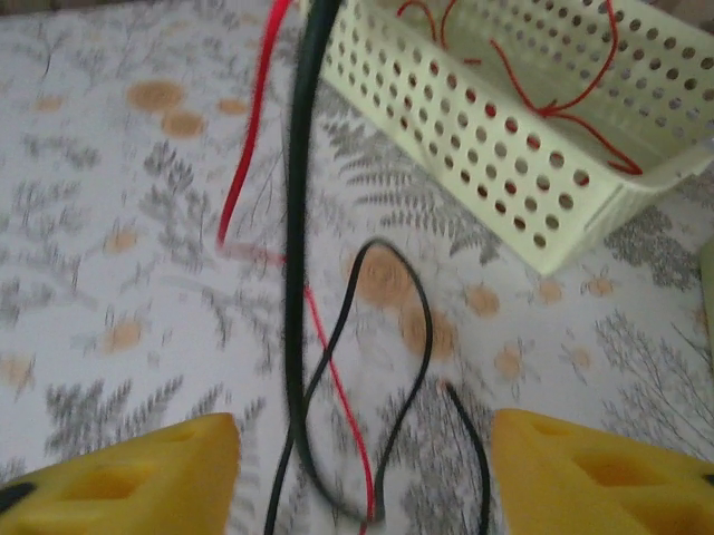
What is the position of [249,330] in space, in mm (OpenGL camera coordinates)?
(-54, -31, -210)

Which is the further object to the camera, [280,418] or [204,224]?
[204,224]

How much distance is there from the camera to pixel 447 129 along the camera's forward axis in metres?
0.26

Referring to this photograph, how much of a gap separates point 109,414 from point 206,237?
10.1 centimetres

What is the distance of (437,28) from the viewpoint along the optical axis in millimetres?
421

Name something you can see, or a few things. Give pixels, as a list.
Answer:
- black cable [297, 223]

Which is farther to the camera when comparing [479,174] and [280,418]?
[479,174]

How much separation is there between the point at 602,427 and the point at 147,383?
0.21 metres

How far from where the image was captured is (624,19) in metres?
0.33

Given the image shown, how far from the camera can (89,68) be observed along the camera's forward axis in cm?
32.0

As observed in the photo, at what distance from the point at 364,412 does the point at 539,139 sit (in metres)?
0.16

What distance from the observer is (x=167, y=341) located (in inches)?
7.92

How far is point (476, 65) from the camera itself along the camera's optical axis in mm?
390

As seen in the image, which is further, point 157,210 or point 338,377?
point 157,210

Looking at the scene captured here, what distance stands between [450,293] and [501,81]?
0.24m

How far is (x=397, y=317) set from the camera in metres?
0.23

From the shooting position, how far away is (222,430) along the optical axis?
0.08 metres

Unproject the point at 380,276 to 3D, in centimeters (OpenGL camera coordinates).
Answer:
(1.1, -0.5, -24.0)
